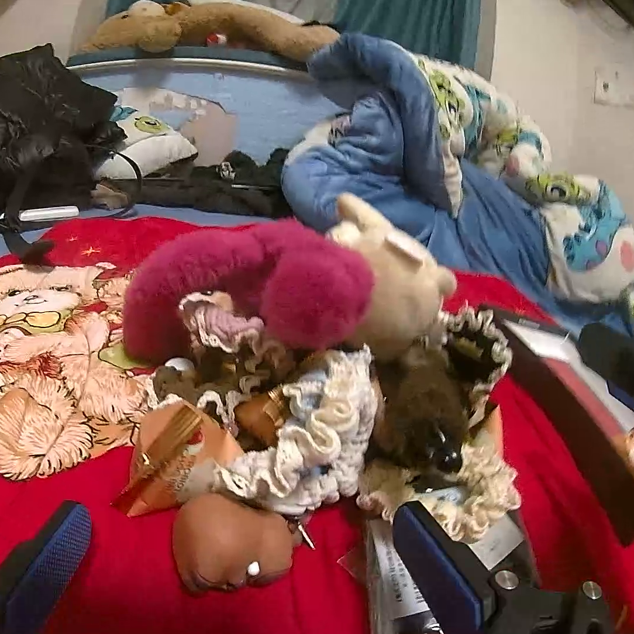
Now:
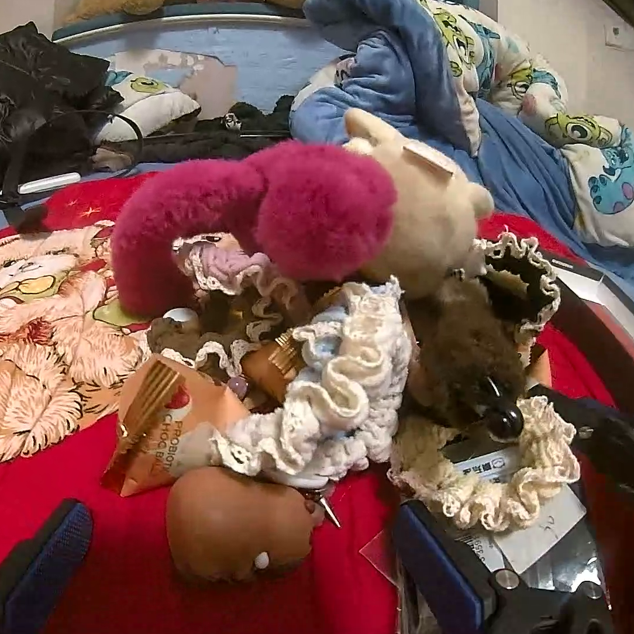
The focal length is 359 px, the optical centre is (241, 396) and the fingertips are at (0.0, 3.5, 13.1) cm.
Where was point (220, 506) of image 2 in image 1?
[221, 523]
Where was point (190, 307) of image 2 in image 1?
[188, 358]
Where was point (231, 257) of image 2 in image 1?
[231, 318]
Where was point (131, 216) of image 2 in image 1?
[150, 274]
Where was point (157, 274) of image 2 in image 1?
[164, 326]
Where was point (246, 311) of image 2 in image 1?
[238, 365]
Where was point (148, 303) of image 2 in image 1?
[155, 352]
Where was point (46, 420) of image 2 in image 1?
[60, 447]
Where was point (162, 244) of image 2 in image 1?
[174, 302]
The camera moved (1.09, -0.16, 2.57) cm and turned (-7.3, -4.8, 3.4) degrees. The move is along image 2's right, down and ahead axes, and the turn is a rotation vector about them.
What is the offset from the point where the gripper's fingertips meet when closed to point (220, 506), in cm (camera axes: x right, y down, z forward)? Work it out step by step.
In image 1: (221, 523)
Lens distortion: small
Corrected for the turn = (221, 523) rotated by (7.3, 4.8, -3.4) degrees = (257, 474)
Shift in x = 257 − 220 = 37 px
Pixels from centre = 257 − 241 = 16 px
Depth = (focal length × move right − pixels from centre × move ahead) ÷ shift = (359 × 1.09 − 16 × 2.57) ÷ 37 = (391.31 − 41.12) ÷ 37 = 350.19 ÷ 37 = 9.5 cm
Right of the camera = (x − centre x) × depth ÷ focal length = (220 − 241) × 9.5 ÷ 359 = -0.6 cm
Down from the camera = (y − centre y) × depth ÷ focal length = (506 − 396) × 9.5 ÷ 359 = 2.9 cm
Offset = (right, down, depth) − fingertips = (-0.6, 2.9, 9.5) − (0.0, 3.5, 13.1) = (-0.6, -0.6, -3.6) cm
Is that point where the fingertips would close? maybe
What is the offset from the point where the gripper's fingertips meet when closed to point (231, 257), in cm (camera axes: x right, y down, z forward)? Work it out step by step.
In image 1: (231, 318)
Lens distortion: small
Corrected for the turn = (231, 318) rotated by (7.3, 4.8, -3.4) degrees = (255, 268)
Shift in x = 255 − 231 = 24 px
Pixels from centre = 255 − 241 = 14 px
Depth = (focal length × move right − pixels from centre × move ahead) ÷ shift = (359 × 1.09 − 14 × 2.57) ÷ 24 = (391.31 − 35.98) ÷ 24 = 355.33 ÷ 24 = 14.8 cm
Right of the camera ≈ -0.4 cm
Down from the camera ≈ -6.1 cm
Offset = (right, down, depth) − fingertips = (-0.4, -6.1, 14.8) − (0.0, 3.5, 13.1) = (-0.4, -9.6, 1.7) cm
Is that point where the fingertips would close? no
